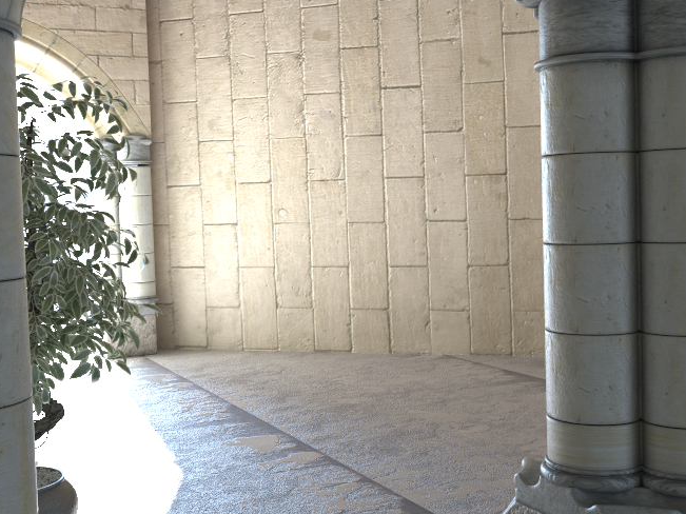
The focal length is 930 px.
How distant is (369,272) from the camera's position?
7250mm

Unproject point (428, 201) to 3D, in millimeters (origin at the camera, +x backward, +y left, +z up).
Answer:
(-7067, -648, 420)

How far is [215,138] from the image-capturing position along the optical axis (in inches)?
299

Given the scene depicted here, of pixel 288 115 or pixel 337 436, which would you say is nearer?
pixel 337 436

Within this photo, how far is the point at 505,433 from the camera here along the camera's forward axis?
4664mm

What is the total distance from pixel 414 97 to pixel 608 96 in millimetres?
4794

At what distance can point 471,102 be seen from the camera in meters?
6.91

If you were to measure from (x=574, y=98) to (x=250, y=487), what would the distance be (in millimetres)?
2310

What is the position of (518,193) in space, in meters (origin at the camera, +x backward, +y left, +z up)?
(-6.85, -1.30, 0.47)

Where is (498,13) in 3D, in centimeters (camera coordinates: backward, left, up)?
(-681, -114, 179)

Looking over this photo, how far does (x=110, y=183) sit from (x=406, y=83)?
14.6 feet

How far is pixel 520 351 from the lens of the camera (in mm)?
6919

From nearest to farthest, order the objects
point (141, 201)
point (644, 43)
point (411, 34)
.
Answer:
point (644, 43), point (411, 34), point (141, 201)

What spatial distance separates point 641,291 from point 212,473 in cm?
238

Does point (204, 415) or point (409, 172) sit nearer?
point (204, 415)

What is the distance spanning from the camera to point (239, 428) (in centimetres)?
498

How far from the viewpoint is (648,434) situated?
238 cm

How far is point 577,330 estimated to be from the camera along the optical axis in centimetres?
238

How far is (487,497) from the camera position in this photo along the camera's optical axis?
3676 mm

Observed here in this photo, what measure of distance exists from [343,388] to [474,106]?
7.82 feet

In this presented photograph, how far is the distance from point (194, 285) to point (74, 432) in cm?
282

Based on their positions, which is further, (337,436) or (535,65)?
(337,436)

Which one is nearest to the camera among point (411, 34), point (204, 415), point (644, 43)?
point (644, 43)
